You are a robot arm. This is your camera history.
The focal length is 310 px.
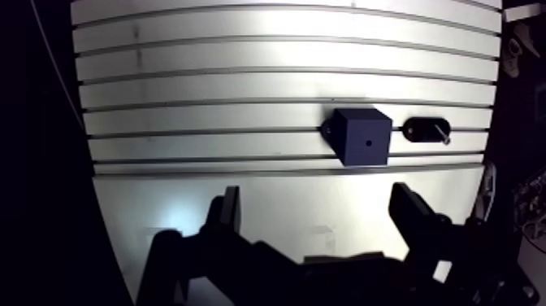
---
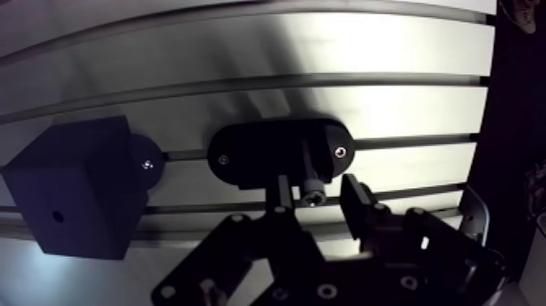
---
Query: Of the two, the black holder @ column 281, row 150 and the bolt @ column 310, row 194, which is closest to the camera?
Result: the bolt
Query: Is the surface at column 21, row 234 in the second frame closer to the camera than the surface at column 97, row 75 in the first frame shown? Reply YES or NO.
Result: YES
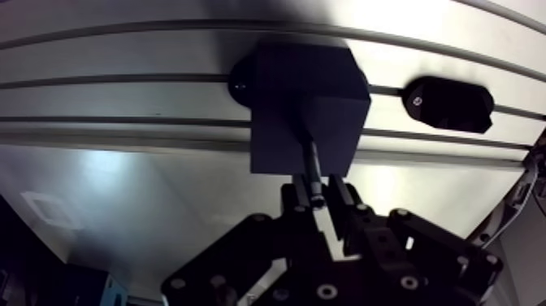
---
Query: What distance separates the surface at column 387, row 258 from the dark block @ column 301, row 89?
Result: 11.9 cm
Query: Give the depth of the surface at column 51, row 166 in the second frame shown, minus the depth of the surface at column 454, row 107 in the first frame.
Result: -35.6 cm
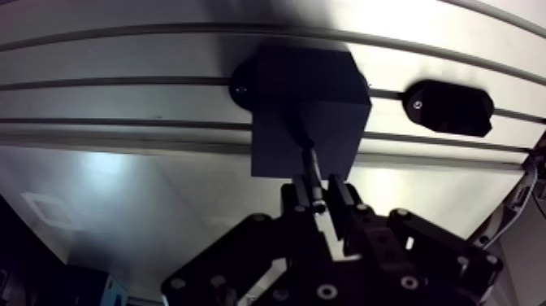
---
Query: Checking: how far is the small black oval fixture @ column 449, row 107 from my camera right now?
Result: 23.2 cm
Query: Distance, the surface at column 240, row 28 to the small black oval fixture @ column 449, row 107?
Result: 18.7 cm
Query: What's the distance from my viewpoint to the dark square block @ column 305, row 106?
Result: 18.8 cm
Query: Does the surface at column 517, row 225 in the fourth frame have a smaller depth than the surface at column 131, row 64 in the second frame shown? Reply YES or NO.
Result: NO
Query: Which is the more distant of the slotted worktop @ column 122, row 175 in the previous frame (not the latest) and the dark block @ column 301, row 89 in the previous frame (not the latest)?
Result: the slotted worktop
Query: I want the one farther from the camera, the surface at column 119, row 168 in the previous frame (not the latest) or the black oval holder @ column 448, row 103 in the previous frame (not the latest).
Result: the surface at column 119, row 168 in the previous frame (not the latest)
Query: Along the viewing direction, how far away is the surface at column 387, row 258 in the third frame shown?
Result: 9.5 cm
